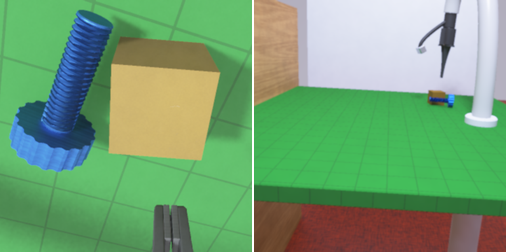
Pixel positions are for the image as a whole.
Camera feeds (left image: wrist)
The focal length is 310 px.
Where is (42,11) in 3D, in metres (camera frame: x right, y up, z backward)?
(-0.047, 0.065, -0.178)

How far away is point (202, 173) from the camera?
0.749ft

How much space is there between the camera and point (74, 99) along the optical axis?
0.169 m

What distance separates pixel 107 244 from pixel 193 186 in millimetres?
97

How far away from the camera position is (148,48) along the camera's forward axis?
0.164 meters

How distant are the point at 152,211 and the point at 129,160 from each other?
54mm

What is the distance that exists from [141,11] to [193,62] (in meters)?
0.048

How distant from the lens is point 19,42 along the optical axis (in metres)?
0.188

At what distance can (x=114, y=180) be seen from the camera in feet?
0.777

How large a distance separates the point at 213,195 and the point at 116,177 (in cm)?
7.7

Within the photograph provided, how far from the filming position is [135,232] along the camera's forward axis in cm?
26.4

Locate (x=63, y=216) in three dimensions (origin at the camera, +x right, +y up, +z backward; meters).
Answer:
(-0.052, -0.075, -0.260)

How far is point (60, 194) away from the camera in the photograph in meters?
0.247

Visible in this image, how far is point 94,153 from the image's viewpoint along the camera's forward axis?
0.225 m
